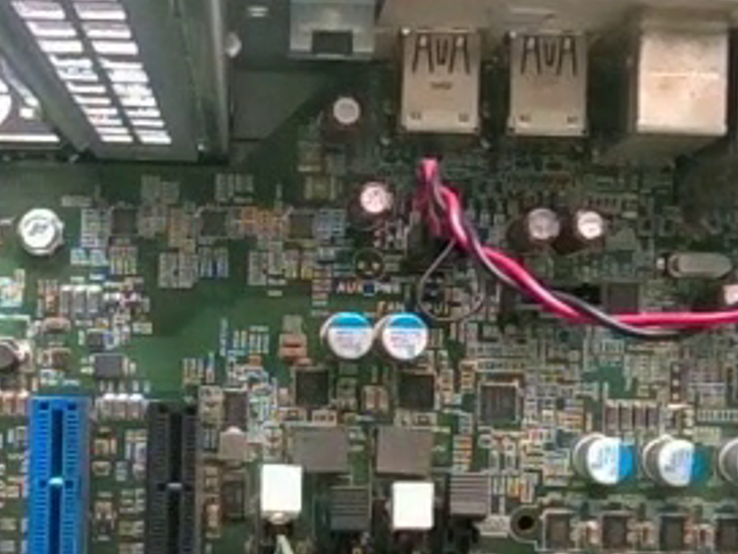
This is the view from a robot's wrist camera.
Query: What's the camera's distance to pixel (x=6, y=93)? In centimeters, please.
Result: 17.0
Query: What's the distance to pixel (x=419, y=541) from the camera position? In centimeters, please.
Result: 18.5
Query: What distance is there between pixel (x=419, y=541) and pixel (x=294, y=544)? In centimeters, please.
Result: 2.2
